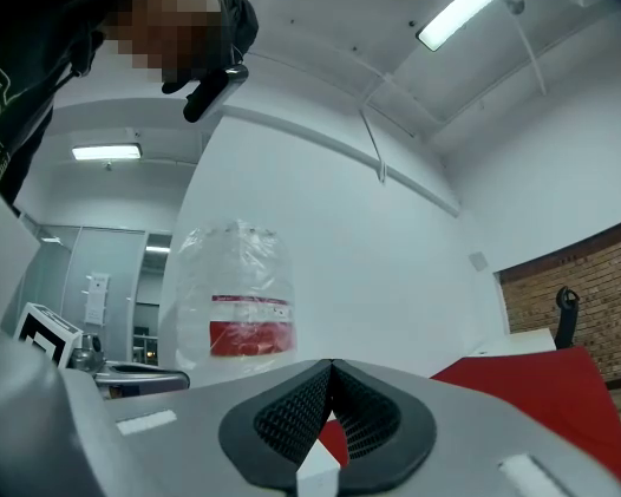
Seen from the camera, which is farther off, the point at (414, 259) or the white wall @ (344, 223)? The point at (414, 259).
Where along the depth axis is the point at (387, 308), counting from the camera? 70.3 cm.
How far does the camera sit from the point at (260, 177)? 70.2 cm.
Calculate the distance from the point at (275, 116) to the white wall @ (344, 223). 65.8 cm.
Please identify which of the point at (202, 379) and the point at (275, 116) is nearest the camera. The point at (202, 379).
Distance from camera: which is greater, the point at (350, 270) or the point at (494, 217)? The point at (494, 217).
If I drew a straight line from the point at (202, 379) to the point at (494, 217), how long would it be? 219.0 cm.
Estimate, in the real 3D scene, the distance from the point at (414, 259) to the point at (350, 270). 48.3 cm.
